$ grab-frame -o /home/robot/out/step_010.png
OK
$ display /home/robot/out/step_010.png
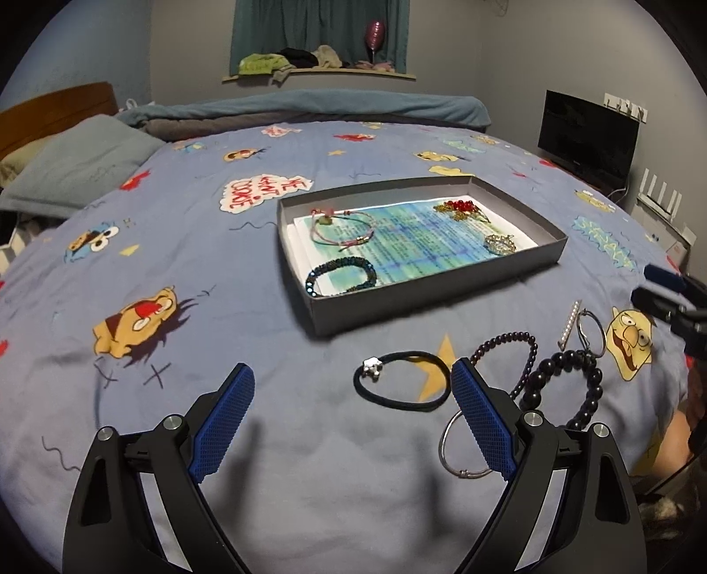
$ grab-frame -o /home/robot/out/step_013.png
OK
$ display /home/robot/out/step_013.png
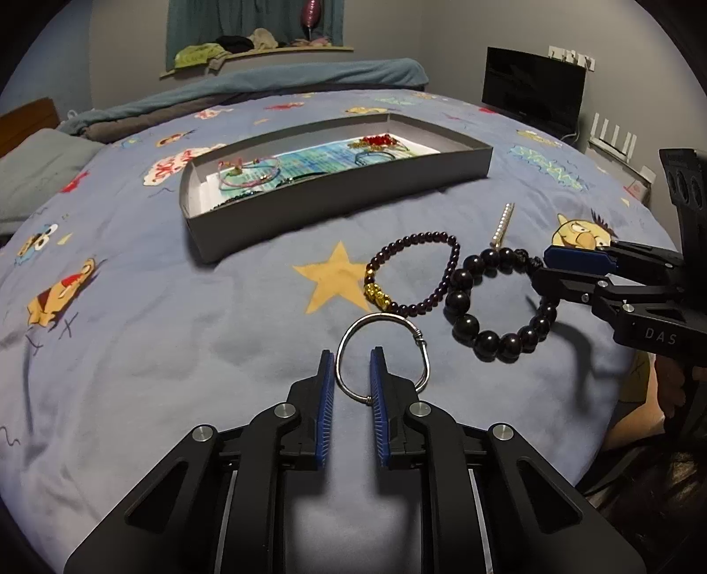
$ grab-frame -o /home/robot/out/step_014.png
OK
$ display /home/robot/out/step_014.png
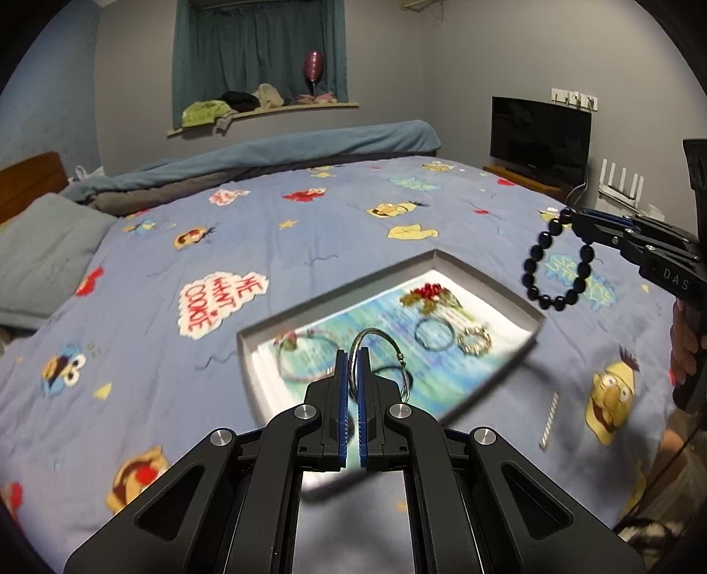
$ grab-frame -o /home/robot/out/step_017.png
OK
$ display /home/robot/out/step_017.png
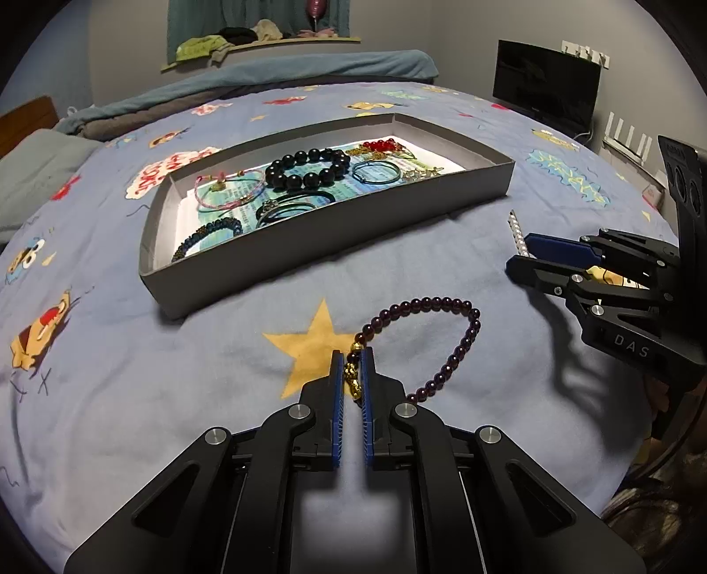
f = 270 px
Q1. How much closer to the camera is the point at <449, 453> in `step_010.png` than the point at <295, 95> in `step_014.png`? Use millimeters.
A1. 2071 mm

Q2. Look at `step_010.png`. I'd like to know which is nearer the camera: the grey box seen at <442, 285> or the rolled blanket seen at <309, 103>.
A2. The grey box

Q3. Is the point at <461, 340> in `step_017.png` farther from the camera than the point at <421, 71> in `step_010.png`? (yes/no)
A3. No

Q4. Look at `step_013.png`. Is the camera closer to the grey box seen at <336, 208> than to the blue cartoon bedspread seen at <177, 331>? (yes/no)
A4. No

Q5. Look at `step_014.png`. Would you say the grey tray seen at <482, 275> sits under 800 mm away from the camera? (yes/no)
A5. Yes

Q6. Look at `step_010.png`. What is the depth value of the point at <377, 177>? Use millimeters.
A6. Approximately 440 mm

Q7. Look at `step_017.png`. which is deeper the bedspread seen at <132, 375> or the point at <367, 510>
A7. The bedspread seen at <132, 375>

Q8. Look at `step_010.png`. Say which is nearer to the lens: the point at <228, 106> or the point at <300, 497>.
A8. The point at <300, 497>

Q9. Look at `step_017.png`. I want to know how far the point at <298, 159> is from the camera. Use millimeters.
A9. Approximately 263 mm

